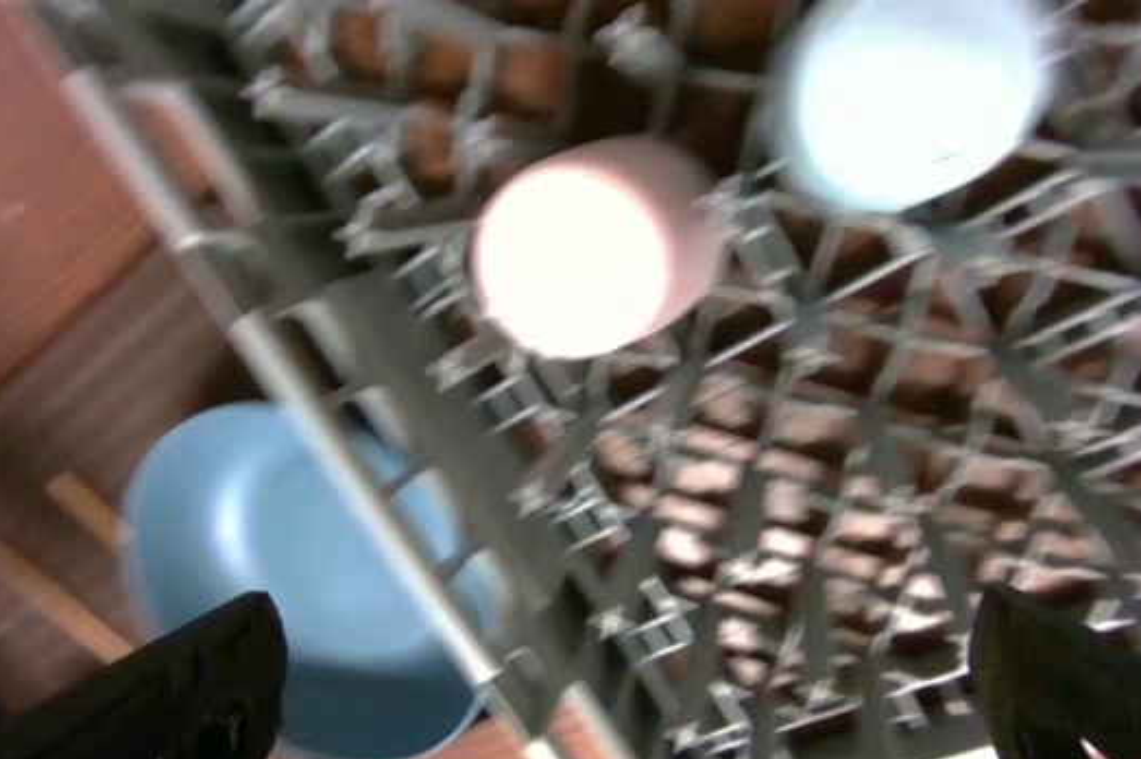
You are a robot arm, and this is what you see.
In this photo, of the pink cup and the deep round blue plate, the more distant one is the deep round blue plate.
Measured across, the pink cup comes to 7.2 cm.
